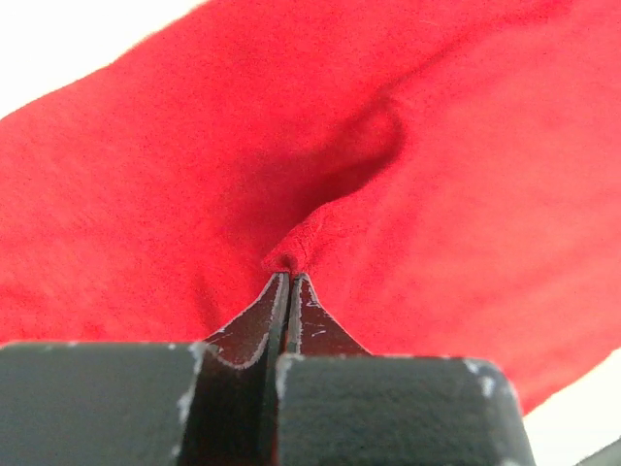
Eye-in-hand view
In which direction and by how much should the end effector translate sideways to align with the red cloth at x=417, y=154?
Answer:
My estimate is 6.2 centimetres to the right.
How far to go forward till I'm level with the red cloth at x=417, y=154?
Answer:
Roughly 8.0 centimetres.
